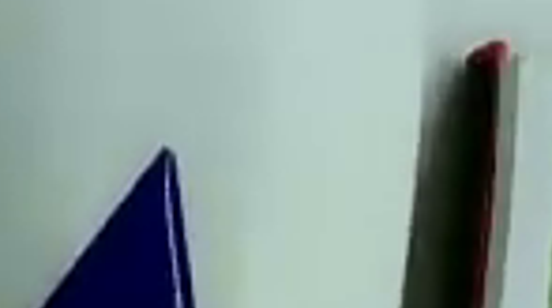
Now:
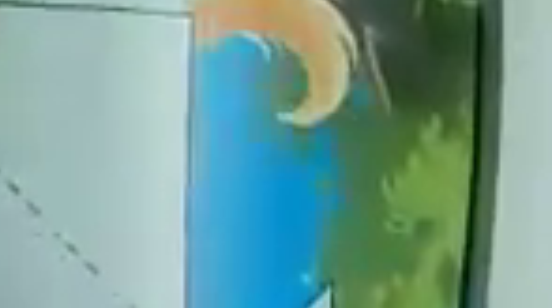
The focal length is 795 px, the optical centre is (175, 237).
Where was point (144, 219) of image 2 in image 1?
out of view
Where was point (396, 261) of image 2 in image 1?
out of view
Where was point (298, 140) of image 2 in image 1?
out of view
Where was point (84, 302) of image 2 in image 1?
out of view
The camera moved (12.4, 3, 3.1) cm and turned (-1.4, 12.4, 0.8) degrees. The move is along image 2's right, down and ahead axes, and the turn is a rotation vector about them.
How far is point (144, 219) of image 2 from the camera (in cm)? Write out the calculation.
In image 1: out of view, so can't triangulate
Estimated depth ≈ 14.0 cm
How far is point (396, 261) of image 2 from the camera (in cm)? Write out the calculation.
In image 1: out of view, so can't triangulate
Estimated depth ≈ 15.2 cm
